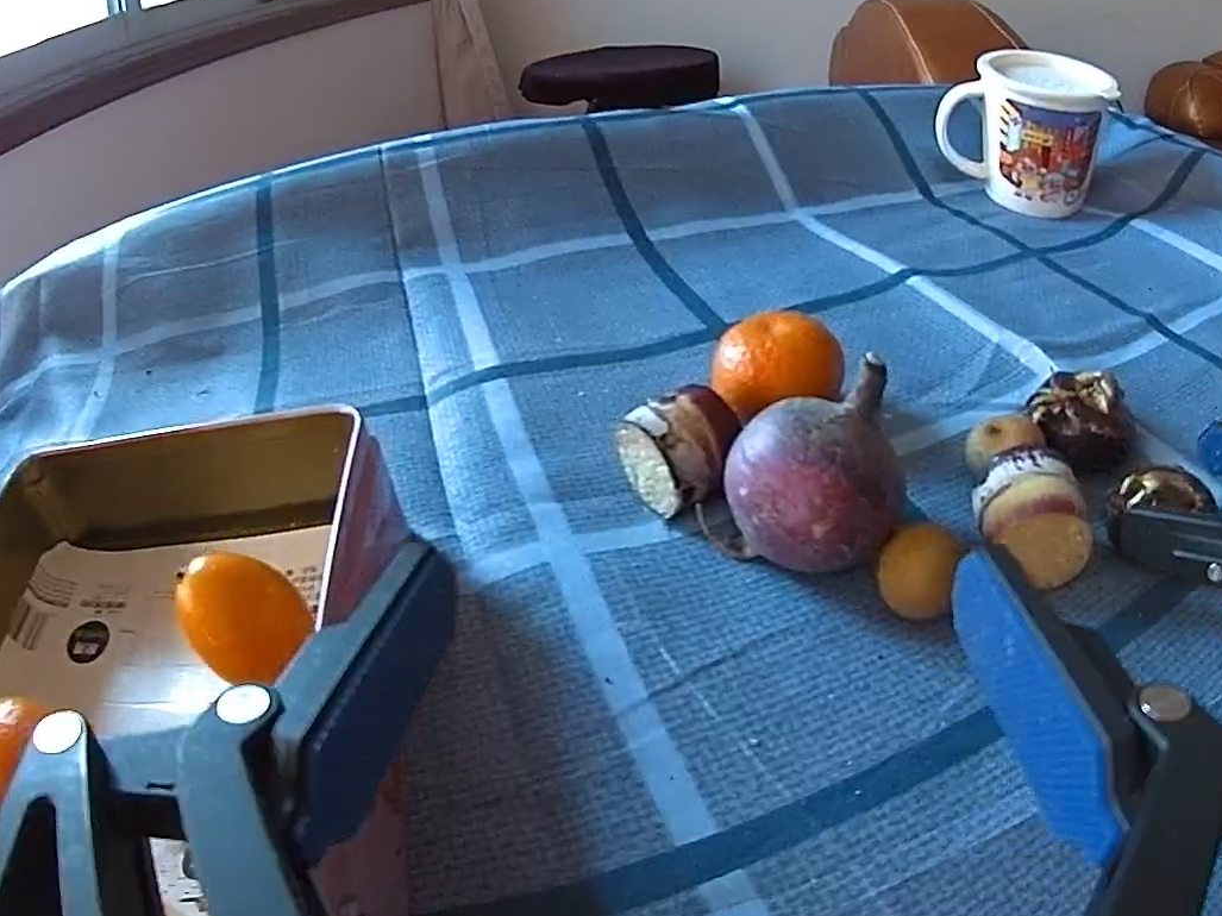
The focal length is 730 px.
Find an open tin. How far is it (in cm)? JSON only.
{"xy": [130, 468], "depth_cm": 19.0}
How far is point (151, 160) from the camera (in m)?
1.050
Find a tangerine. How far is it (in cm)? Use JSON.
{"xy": [776, 364], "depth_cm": 25.0}
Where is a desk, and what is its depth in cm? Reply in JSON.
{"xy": [606, 736], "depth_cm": 15.8}
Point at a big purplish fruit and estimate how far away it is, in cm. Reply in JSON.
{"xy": [813, 483], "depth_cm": 18.5}
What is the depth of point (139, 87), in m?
0.986
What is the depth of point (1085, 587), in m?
0.193
